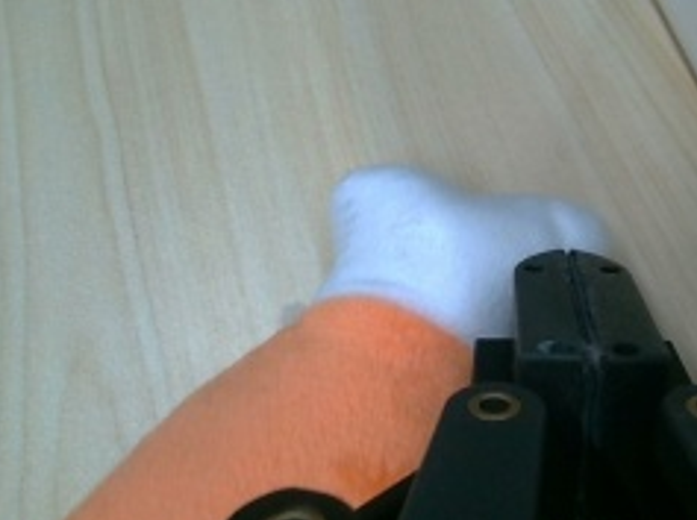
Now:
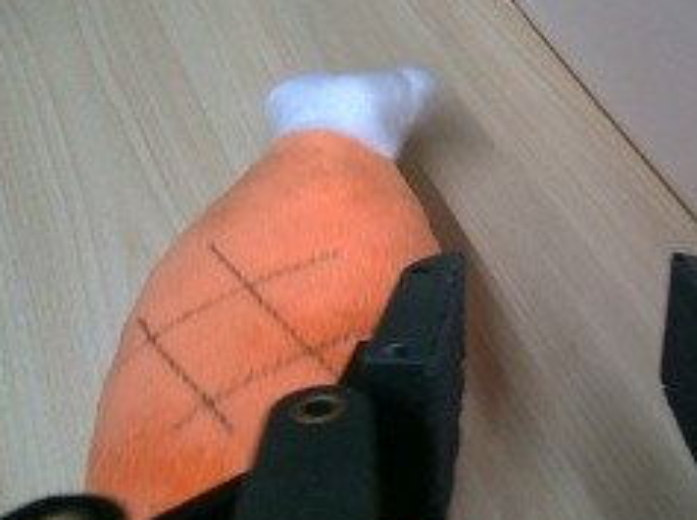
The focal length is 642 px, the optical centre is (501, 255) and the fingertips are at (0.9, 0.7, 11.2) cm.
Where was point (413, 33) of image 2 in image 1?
[529, 85]
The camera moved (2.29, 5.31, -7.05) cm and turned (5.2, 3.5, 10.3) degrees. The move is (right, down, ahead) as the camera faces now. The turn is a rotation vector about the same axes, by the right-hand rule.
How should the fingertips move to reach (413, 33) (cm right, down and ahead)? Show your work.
Same point in image 1: (529, 85)
Lens distortion: small
Corrected for the turn = (529, 85) rotated by (-5.2, -3.5, -10.3) degrees = (465, 147)
Disparity in y = 147 - 33 = 114 px
Pixels from centre = 147 - 255 = -108 px
Depth = (focal length * move down - pixels from centre * move ahead) / disparity = (642 * 5.31 - (-108) * (-7.05)) / 114 = (3409.02 - 761.4) / 114 = 2647.62 / 114 = 23.2 cm
Right of the camera = (x - centre x) * depth / focal length = (413 - 501) * 23.2 / 642 = -3.2 cm
Down from the camera = (y - centre y) * depth / focal length = (33 - 255) * 23.2 / 642 = -8.0 cm
Offset = (right, down, depth) - fingertips = (-3.2, -8.0, 23.2) - (0.9, 0.7, 11.2) = (-4.1, -8.7, 12.0) cm
If I closed now, would that point be between the fingertips? no
